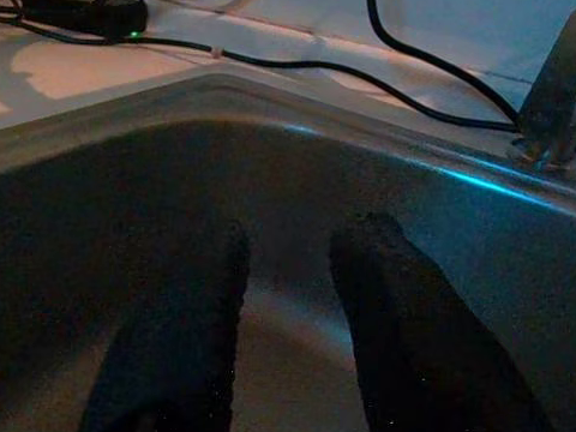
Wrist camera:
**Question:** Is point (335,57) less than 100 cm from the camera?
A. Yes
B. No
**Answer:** A. Yes

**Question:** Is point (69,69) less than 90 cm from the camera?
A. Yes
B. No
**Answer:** A. Yes

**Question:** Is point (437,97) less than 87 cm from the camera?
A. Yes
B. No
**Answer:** A. Yes

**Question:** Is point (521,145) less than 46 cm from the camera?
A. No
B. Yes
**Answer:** B. Yes

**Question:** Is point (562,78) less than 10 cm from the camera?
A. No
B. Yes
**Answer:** A. No

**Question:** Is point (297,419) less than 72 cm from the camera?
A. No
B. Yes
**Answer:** B. Yes

